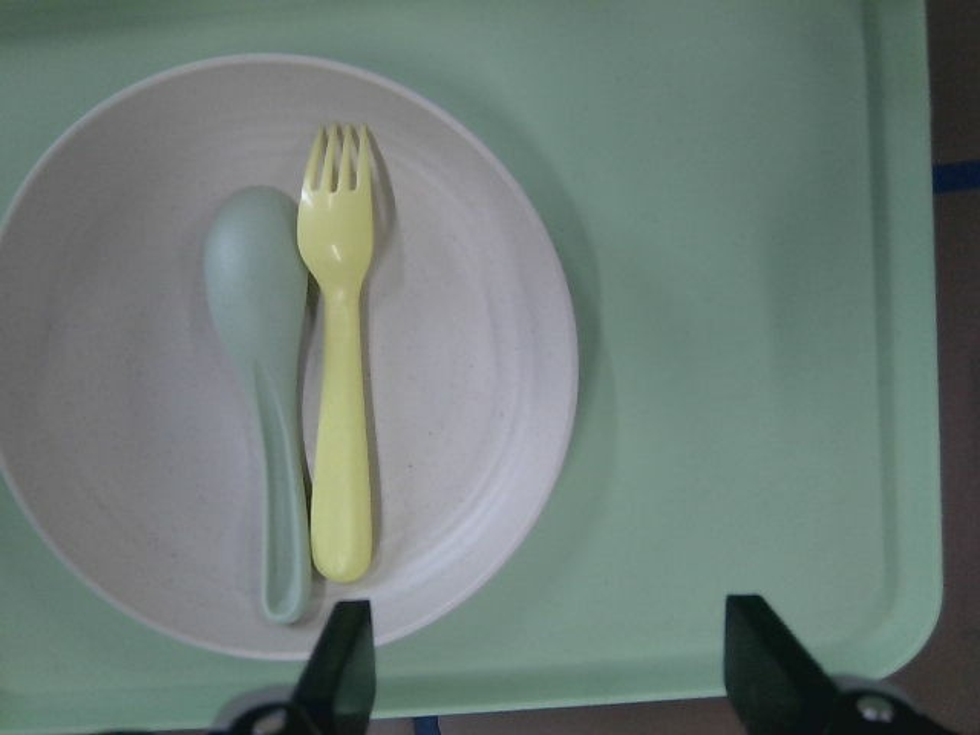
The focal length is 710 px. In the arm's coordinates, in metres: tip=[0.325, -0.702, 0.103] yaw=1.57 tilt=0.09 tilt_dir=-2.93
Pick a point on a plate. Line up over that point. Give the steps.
Plate: pixel (130, 458)
Where the gripper would land: (533, 521)
Offset right in the image ≈ -0.147 m
Offset up in the image ≈ 0.027 m
Image right, in the arm's axes = (cos(yaw), sin(yaw)) = (cos(1.57), sin(1.57)) = (0.001, 1.000)
Image up, in the arm's axes = (-sin(yaw), cos(yaw)) = (-1.000, 0.001)
Move = offset right × image right + offset up × image up = -0.147 × (0.001, 1.000) + 0.027 × (-1.000, 0.001) = (-0.027, -0.147) m
New position = tip + move = (0.325, -0.702) + (-0.027, -0.147) = (0.298, -0.849) m
Length of the move = √((-0.027)² + (-0.147)²) = 0.149 m
Already lined up (within 0.02 m)? 0.149 ≥ 0.02, so no
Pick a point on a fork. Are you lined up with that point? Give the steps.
Fork: pixel (334, 221)
Where the gripper would land: (533, 521)
Offset right in the image ≈ -0.065 m
Offset up in the image ≈ 0.107 m
Image right, in the arm's axes = (cos(yaw), sin(yaw)) = (cos(1.57), sin(1.57)) = (0.001, 1.000)
Image up, in the arm's axes = (-sin(yaw), cos(yaw)) = (-1.000, 0.001)
Move = offset right × image right + offset up × image up = -0.065 × (0.001, 1.000) + 0.107 × (-1.000, 0.001) = (-0.107, -0.065) m
New position = tip + move = (0.325, -0.702) + (-0.107, -0.065) = (0.218, -0.767) m
Length of the move = √((-0.107)² + (-0.065)²) = 0.125 m
Lined up (within 0.02 m)? 0.125 ≥ 0.02, so no
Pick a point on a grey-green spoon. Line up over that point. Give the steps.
Grey-green spoon: pixel (256, 279)
Where the gripper would land: (533, 521)
Offset right in the image ≈ -0.094 m
Offset up in the image ≈ 0.090 m
Image right, in the arm's axes = (cos(yaw), sin(yaw)) = (cos(1.57), sin(1.57)) = (0.001, 1.000)
Image up, in the arm's axes = (-sin(yaw), cos(yaw)) = (-1.000, 0.001)
Move = offset right × image right + offset up × image up = -0.094 × (0.001, 1.000) + 0.090 × (-1.000, 0.001) = (-0.090, -0.094) m
New position = tip + move = (0.325, -0.702) + (-0.090, -0.094) = (0.235, -0.796) m
Length of the move = √((-0.090)² + (-0.094)²) = 0.130 m
Already lined up (within 0.02 m)? 0.130 ≥ 0.02, so no
